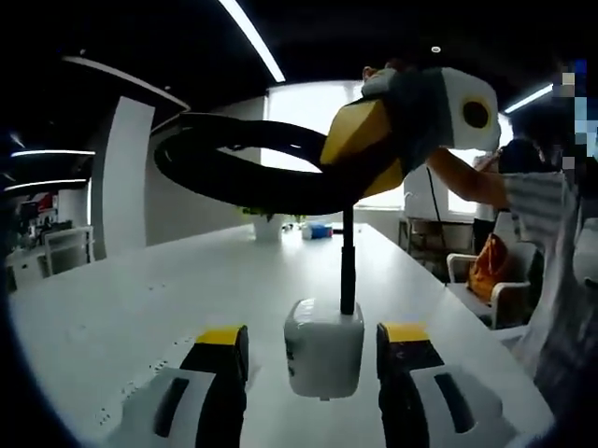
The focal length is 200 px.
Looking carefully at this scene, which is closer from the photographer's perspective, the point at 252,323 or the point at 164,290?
the point at 252,323

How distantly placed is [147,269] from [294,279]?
43.7cm

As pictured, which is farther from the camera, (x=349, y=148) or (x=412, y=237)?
(x=412, y=237)

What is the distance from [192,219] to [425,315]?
2812 millimetres

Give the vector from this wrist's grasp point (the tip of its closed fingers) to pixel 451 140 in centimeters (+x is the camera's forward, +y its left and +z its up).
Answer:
(0.0, -13.0, 13.4)

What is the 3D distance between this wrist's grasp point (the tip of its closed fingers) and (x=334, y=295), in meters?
0.23

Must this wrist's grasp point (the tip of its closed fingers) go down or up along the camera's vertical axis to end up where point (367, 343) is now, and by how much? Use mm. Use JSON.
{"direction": "down", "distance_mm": 76}

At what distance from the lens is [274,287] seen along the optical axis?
0.38m

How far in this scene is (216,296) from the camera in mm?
322

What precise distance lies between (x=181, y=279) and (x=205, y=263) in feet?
0.47

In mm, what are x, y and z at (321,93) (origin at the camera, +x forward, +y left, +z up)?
(2039, -180, 1804)

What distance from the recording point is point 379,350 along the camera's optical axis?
0.09m

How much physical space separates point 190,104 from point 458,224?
13.089 feet

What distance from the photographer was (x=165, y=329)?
0.20 m

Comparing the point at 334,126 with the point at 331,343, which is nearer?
the point at 331,343

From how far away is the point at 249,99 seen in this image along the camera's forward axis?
2105 mm

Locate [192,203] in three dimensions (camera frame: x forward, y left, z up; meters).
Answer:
(2.370, 1.578, 0.450)

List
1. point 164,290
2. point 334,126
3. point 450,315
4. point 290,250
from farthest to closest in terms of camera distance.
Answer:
point 290,250 > point 164,290 > point 450,315 > point 334,126

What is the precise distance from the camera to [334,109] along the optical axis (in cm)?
205.4

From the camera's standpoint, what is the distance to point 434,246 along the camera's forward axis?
188.9 cm

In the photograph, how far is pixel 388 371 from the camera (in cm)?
6.5

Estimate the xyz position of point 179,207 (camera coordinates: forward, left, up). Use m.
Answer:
(2.404, 1.842, 0.404)

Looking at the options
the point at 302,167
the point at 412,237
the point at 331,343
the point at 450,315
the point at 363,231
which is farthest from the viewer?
the point at 302,167

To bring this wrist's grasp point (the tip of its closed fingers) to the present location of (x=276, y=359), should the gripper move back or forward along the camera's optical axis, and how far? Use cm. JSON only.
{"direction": "forward", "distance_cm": 5.2}

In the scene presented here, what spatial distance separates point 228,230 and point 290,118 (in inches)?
65.38

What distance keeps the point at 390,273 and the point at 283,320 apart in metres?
0.29

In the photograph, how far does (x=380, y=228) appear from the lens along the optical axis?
216.1 cm
